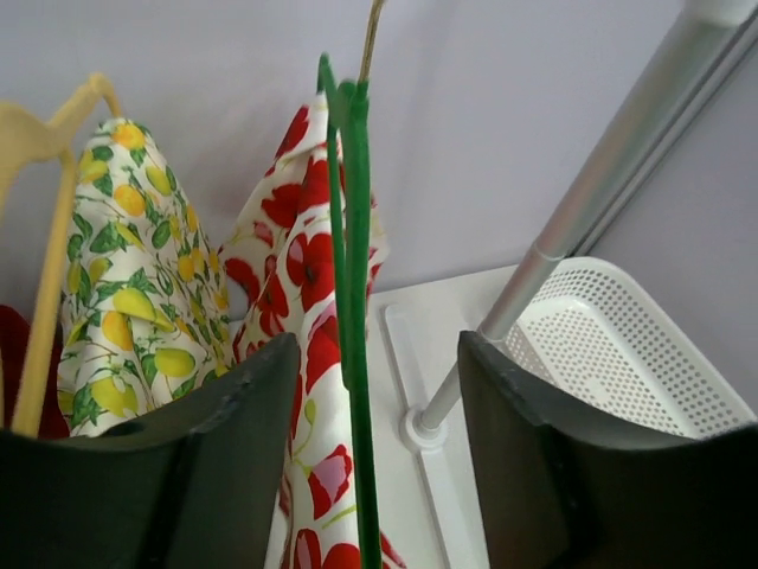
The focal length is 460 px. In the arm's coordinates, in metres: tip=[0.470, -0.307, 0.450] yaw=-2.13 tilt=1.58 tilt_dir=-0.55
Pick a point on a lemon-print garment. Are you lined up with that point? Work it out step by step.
Lemon-print garment: at (143, 311)
Spot straight below the gripper: (337, 435)
Offset right in the picture ≈ -0.104 m
Offset up in the picture ≈ 0.061 m
Picture right, in the arm's axes = (cos(yaw), sin(yaw)) = (cos(-2.13), sin(-2.13)) = (-0.531, -0.848)
Picture up, in the arm's axes = (-sin(yaw), cos(yaw)) = (0.848, -0.531)
Move = offset right × picture right + offset up × picture up = -0.104 × (-0.531, -0.848) + 0.061 × (0.848, -0.531) = (0.107, 0.056) m
Target = tip + move = (0.470, -0.307) + (0.107, 0.056) = (0.577, -0.251) m
Distance to move = √(0.107² + 0.056²) = 0.121 m
Lined up (within 0.02 m)? 0.121 ≥ 0.02, so no
